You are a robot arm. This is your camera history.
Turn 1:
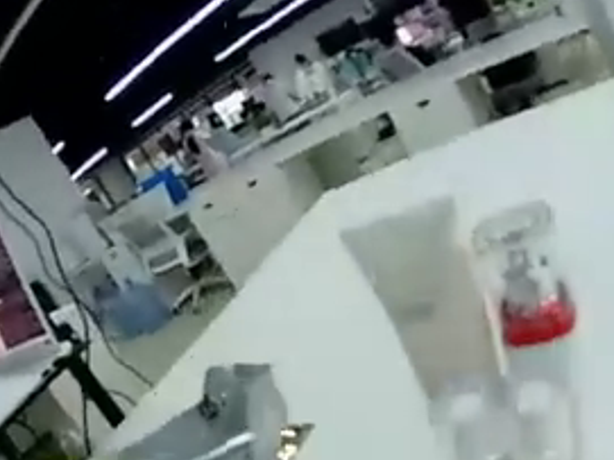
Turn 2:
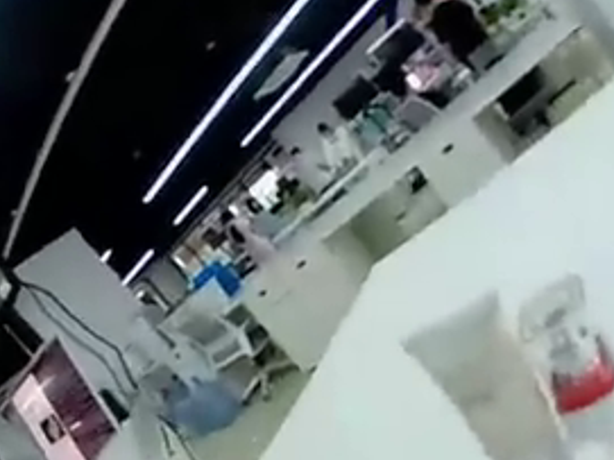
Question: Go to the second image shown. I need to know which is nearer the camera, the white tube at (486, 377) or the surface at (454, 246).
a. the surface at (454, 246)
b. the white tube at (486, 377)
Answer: b

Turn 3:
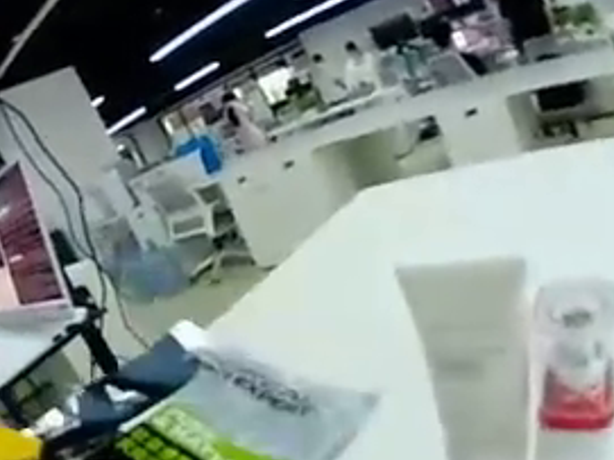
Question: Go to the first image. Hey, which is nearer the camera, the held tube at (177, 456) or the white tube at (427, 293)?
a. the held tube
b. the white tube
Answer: a

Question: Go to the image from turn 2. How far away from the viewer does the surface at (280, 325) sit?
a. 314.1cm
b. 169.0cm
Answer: a

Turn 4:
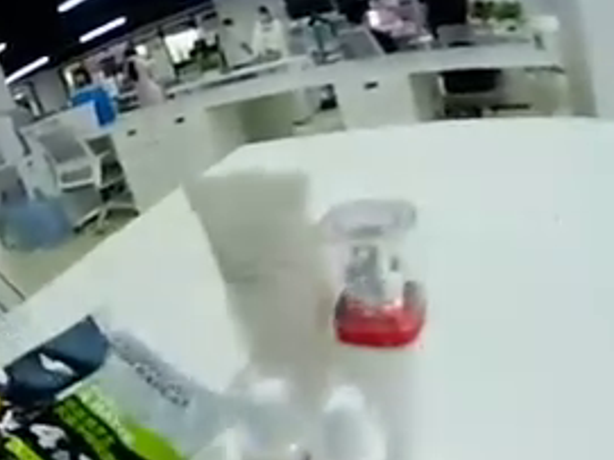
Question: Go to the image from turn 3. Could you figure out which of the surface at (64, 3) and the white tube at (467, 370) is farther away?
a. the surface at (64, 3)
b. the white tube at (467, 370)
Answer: a

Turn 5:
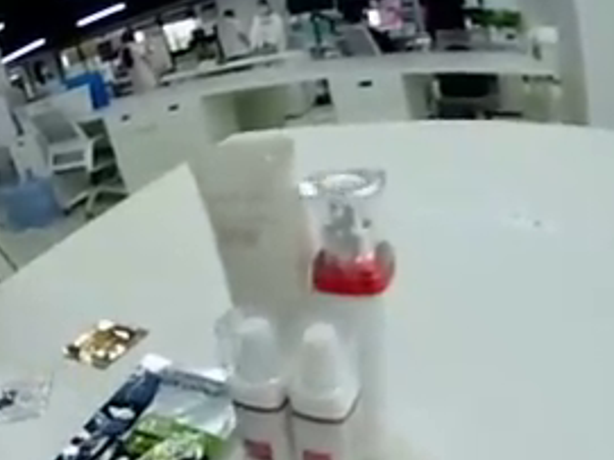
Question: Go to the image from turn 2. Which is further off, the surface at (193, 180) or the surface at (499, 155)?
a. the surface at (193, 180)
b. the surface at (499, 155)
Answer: a

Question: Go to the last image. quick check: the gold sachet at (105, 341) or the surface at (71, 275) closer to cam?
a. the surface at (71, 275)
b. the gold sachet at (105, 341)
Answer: b

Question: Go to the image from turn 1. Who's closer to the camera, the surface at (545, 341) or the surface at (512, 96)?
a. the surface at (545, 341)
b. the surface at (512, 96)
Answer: a

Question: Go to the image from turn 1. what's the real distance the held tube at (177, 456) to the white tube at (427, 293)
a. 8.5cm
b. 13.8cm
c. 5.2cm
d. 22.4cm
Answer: b

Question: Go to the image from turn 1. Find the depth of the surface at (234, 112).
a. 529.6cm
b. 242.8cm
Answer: a

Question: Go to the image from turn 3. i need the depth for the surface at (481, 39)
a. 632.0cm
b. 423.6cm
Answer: b

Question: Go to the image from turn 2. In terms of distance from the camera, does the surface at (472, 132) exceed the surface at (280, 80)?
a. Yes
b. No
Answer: b

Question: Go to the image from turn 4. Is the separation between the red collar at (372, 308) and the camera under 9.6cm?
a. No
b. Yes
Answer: a

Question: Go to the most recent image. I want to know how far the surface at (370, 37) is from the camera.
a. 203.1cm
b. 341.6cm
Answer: b

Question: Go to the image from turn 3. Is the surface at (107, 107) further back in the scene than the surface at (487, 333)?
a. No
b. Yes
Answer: b

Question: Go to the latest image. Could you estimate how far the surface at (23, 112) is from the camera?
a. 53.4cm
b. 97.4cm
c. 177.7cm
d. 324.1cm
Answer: d

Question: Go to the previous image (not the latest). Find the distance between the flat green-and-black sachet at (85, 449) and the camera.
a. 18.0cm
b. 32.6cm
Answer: a

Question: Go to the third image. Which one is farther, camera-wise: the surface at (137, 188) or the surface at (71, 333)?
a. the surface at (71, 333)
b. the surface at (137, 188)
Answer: b

